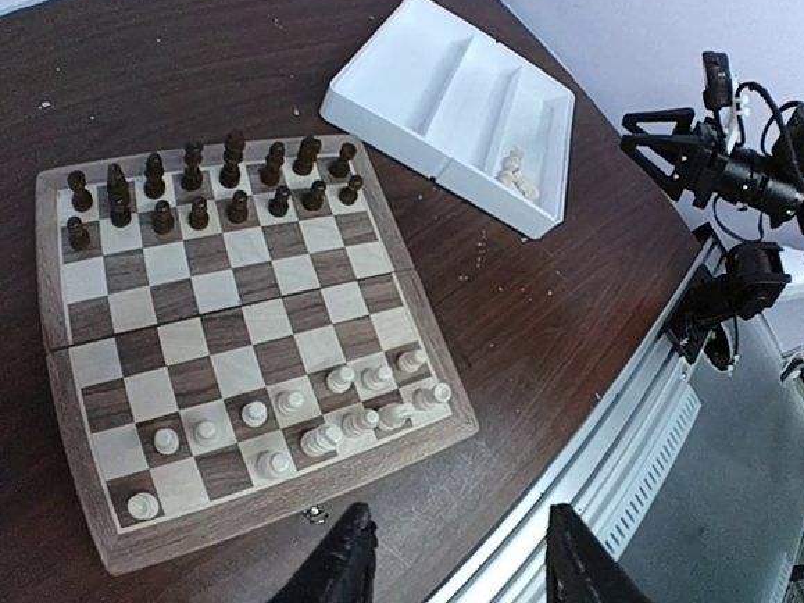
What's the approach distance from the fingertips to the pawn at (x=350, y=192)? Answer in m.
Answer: 0.307 m
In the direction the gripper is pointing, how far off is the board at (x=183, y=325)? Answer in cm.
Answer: 17.3 cm
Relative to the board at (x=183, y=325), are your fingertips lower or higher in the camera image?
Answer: lower
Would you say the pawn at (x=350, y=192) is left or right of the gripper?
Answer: left
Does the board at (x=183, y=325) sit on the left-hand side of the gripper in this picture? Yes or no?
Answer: yes
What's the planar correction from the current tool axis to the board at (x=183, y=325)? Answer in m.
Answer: left 0.184 m / down 0.052 m
